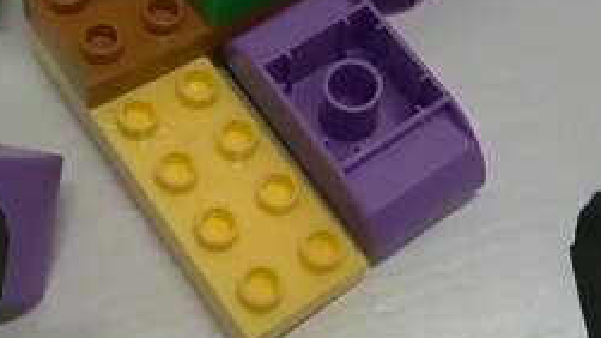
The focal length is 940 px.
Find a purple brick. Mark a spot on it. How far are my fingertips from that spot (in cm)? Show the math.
Where the fingertips would meet: at (279, 218), depth: about 14.9 cm
Purple brick: at (389, 147), depth: about 20.5 cm
Ahead = object depth - fingertip depth = 20.5 - 14.9 = 5.6 cm
Right of the fingertips: about 2.3 cm
Down from the fingertips: about -0.7 cm
Distance = sqrt(ahead^2 + right^2 + down^2) = sqrt(5.6^2 + 2.3^2 + (-0.7)^2) = 6.1 cm
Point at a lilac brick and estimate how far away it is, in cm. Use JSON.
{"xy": [20, 178], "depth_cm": 19.6}
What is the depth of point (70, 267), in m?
0.210
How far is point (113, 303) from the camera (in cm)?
20.6
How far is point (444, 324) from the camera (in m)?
0.204
